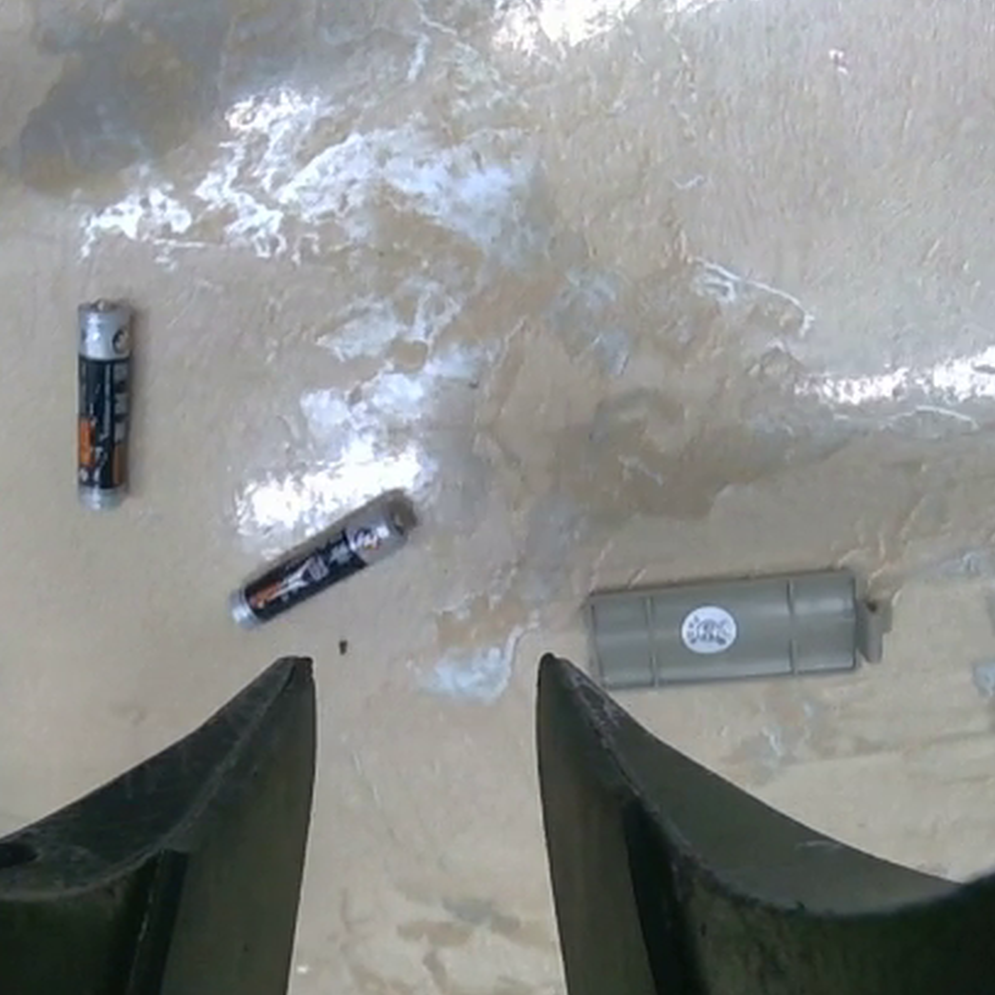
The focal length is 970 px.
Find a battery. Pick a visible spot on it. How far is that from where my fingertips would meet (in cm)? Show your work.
Where the fingertips would meet: at (423, 680), depth ≈ 14.9 cm
Battery: at (101, 319), depth ≈ 19.0 cm
Ahead = object depth − fingertip depth = 19.0 − 14.9 = 4.1 cm
Right of the fingertips ≈ -6.4 cm
Down from the fingertips ≈ -6.7 cm
Straight-line distance = √(ahead² + right² + down²) = √(4.1² + (-6.4)² + (-6.7)²) = 10.1 cm
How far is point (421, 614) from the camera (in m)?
0.215
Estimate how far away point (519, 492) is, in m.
0.200
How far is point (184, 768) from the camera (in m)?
0.098
